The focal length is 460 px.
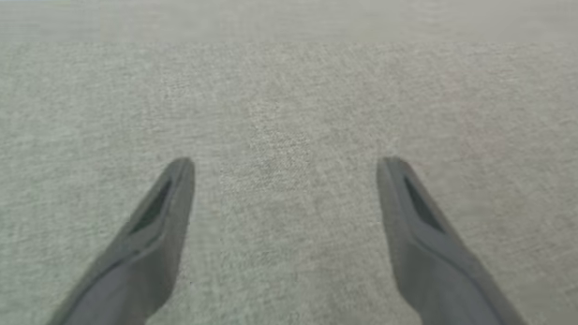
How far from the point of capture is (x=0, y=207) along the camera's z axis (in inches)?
5.81

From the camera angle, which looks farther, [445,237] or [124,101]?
[124,101]

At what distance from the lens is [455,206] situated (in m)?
0.157

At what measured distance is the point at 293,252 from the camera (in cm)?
14.1

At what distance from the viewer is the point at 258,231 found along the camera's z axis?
146 mm

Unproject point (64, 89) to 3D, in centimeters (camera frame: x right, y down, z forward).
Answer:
(-10.0, -3.3, 19.9)

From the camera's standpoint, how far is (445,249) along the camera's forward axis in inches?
3.13

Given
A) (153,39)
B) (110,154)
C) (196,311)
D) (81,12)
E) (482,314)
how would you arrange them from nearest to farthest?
(482,314), (196,311), (110,154), (153,39), (81,12)

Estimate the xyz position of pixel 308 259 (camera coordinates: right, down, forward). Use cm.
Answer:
(0.6, 3.0, 13.9)

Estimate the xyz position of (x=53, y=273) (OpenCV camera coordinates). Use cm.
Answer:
(-6.9, 3.3, 13.1)

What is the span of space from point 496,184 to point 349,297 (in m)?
0.074

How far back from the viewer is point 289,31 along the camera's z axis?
0.816 feet

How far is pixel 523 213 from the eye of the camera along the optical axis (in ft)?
0.513

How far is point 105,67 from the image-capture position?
0.700 feet

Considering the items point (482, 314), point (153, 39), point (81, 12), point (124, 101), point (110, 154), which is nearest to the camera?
point (482, 314)

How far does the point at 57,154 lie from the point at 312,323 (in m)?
0.112

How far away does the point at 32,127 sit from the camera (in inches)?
6.99

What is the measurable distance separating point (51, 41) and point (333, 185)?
6.93 inches

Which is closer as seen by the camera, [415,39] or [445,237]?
[445,237]

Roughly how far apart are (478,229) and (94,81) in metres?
0.171

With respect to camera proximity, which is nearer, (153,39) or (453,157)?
(453,157)

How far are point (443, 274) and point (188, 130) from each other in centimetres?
12.6

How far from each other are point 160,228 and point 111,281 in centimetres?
1.4
